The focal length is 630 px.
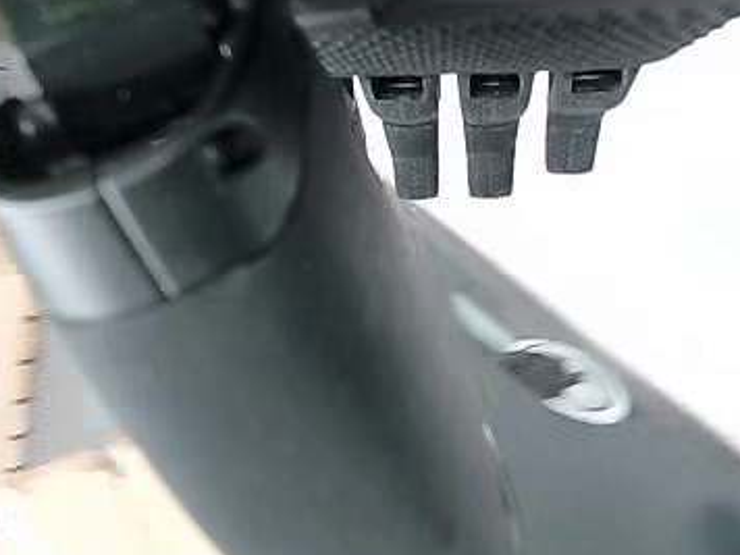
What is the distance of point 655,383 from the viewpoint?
2.171ft

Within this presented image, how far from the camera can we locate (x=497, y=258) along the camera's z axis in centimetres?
76.9

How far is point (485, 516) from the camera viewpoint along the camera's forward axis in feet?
0.294

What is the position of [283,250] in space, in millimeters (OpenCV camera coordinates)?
(-9, -3, 62)

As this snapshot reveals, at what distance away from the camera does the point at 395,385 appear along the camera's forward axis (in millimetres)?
74

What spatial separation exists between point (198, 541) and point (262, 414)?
1.343 ft

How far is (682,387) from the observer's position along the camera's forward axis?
644 millimetres

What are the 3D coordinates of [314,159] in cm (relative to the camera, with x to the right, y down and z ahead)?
(-0.6, -1.2, 6.3)

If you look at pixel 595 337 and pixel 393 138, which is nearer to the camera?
pixel 393 138

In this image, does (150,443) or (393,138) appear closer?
(150,443)

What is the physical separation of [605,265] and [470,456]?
25.13 inches

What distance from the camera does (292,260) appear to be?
63mm

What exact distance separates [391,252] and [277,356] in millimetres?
18

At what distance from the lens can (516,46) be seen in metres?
0.083

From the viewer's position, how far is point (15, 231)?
5.9 centimetres

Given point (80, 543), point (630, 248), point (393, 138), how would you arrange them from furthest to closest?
point (630, 248), point (80, 543), point (393, 138)

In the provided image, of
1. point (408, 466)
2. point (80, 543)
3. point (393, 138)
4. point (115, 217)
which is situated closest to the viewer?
point (115, 217)

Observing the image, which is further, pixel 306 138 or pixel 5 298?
pixel 5 298

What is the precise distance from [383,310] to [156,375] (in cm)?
2.5

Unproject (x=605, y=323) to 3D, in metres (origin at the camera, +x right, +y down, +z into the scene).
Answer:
(0.266, 0.051, 0.687)

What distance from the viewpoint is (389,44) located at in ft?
0.265

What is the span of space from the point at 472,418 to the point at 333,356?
1.21 inches
